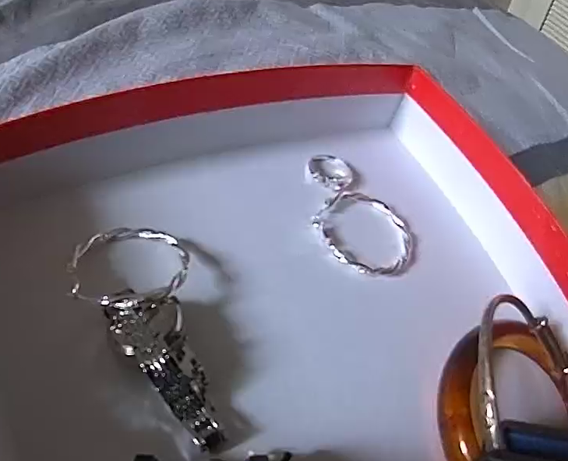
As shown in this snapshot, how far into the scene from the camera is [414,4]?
1.326 feet

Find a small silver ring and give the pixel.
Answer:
[333,171]

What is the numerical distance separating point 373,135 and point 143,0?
0.185m

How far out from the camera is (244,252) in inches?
6.55

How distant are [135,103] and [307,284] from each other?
8.7cm

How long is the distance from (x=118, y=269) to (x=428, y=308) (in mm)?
111

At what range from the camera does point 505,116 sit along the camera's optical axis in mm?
284

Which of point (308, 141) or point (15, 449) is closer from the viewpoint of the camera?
point (15, 449)

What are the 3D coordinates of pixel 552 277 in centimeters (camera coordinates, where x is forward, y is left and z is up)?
(17.3, -11.0, -1.2)

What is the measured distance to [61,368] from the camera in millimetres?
122

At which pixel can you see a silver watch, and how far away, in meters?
(169,368), 0.122 meters

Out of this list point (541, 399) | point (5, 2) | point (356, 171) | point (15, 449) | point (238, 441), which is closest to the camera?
point (15, 449)

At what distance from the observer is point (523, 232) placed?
0.600 ft

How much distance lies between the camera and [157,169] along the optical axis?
0.182 m

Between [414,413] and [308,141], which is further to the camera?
[308,141]

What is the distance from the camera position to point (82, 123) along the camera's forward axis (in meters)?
0.154

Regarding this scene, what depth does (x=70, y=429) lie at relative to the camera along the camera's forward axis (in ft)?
0.363

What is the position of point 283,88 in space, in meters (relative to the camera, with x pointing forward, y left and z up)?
(0.190, -0.001, 0.058)

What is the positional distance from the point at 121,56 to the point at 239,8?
94mm
